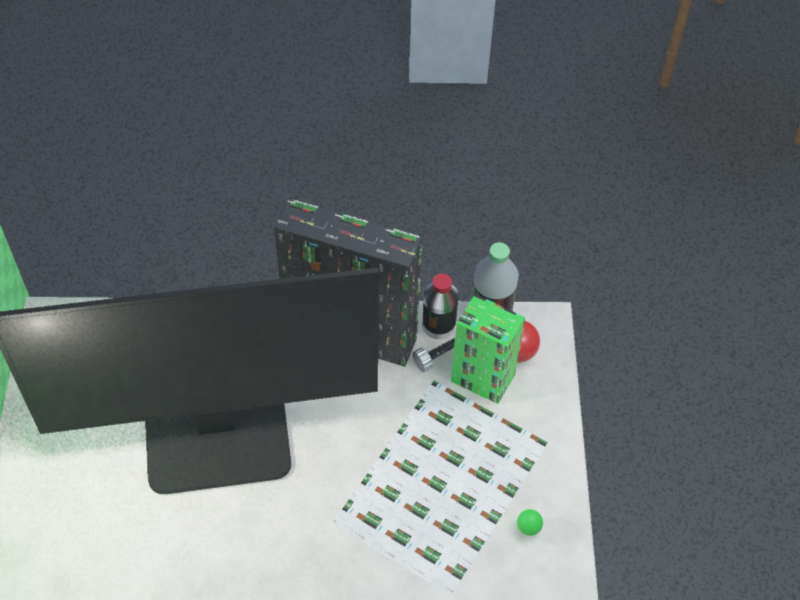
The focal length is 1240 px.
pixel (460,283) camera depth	2.92 m.
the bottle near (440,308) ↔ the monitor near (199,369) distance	0.42 m.
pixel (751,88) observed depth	3.30 m.
